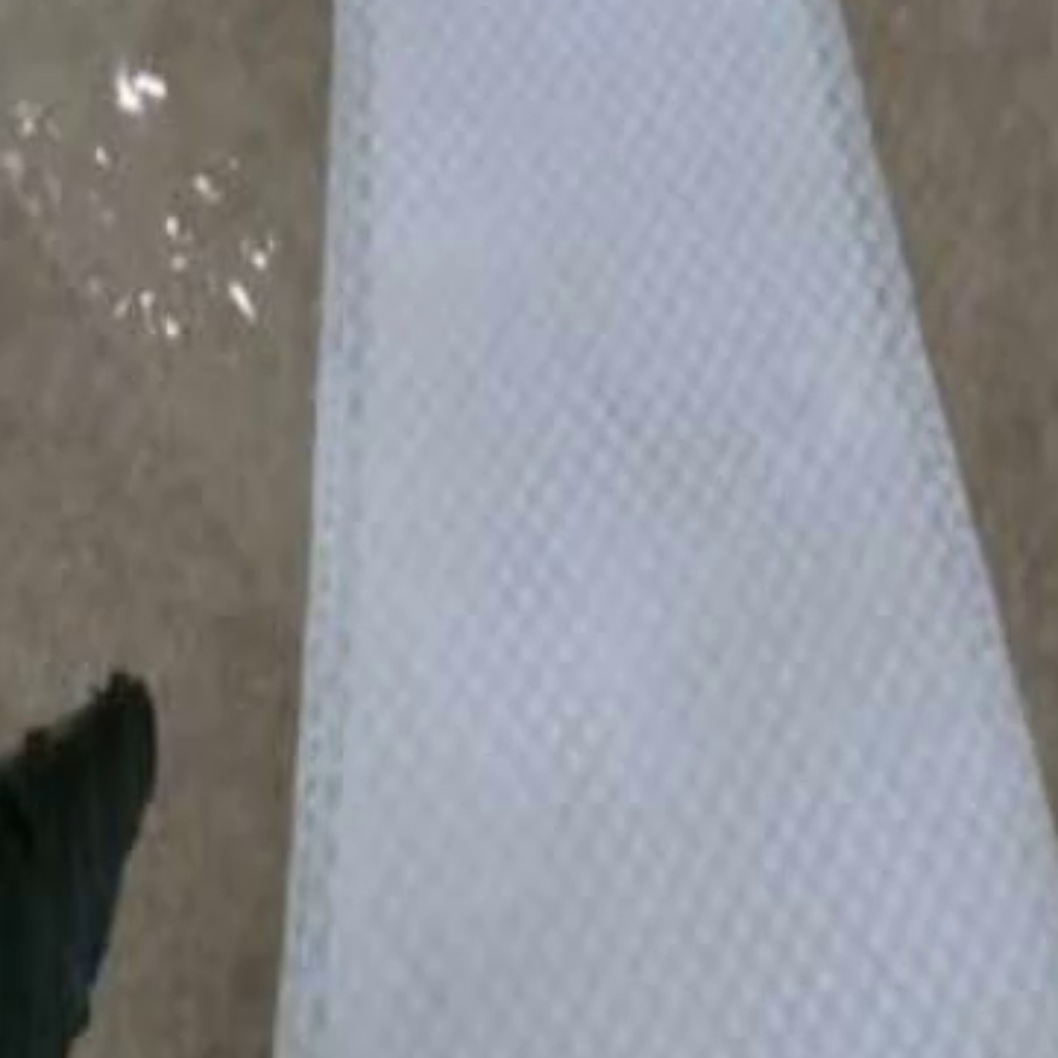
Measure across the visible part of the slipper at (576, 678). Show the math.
Physical span ~ 9.8 cm
Endpoints: (303, 687), (1008, 665)
Span in pixels = sqrt((1008 - 303)**2 + (687 - 665)**2) = 705 px
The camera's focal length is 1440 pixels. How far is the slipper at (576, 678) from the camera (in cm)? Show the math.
Distance = focal length * physical span / span in pixels = 1440 * 9.8 / 705 = 20.0 cm
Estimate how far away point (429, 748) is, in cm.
19.4
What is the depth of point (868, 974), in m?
0.184
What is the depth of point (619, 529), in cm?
20.3
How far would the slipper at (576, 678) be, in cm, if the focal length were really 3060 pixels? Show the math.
Distance = focal length * physical span / span in pixels = 3060 * 9.8 / 705 = 42.5 cm
